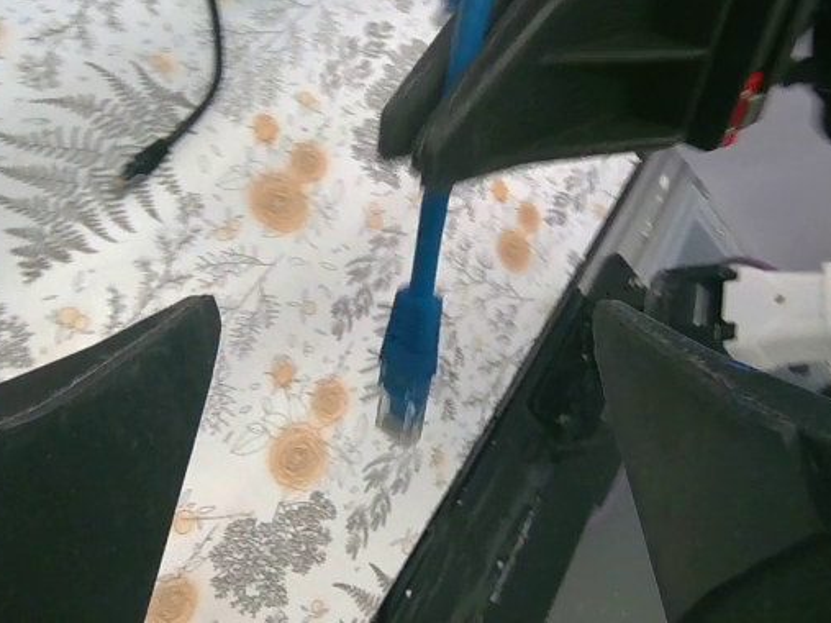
[request] Looking at this photo, what's the depth of the plug at pixel x=408, y=368? Tell me briefly.
[reply] It's about 15.6 cm away.
[request] Please report the left/right offset of the plug at pixel x=408, y=368 from the gripper. Tell me briefly.
[reply] 0.1 cm right, approximately.
